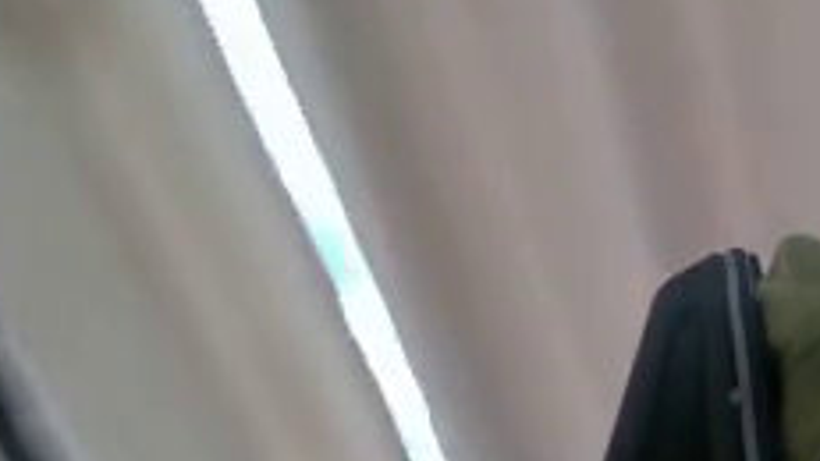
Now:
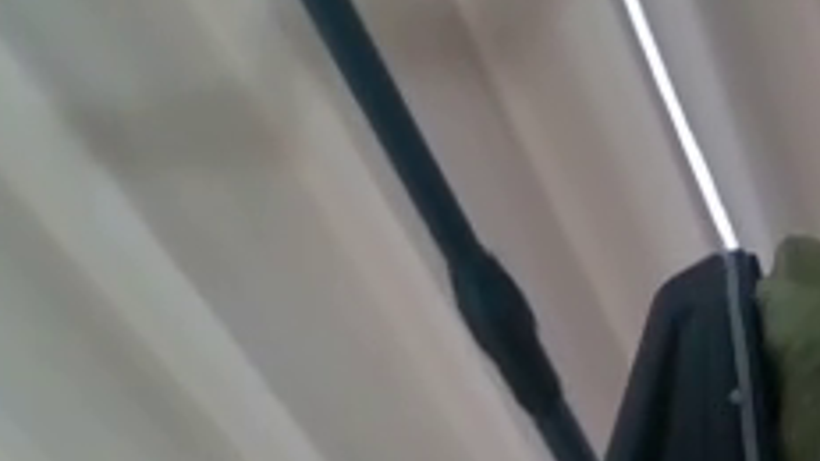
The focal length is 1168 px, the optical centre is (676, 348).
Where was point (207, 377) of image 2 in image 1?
out of view
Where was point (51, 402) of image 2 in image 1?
out of view
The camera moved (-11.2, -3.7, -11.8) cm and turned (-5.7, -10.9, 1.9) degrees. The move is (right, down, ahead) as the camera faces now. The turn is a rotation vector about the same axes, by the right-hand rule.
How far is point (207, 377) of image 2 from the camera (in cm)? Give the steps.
Same point in image 1: out of view, so can't triangulate
Estimated depth ≈ 99.4 cm
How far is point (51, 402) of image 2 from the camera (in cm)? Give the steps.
Same point in image 1: out of view, so can't triangulate
Estimated depth ≈ 99.4 cm
